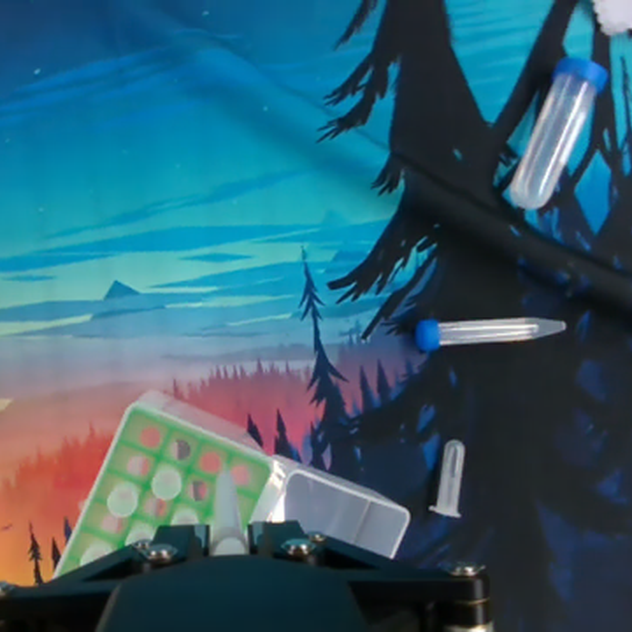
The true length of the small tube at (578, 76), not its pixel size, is 108 millimeters.
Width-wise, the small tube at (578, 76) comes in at 29 millimeters.
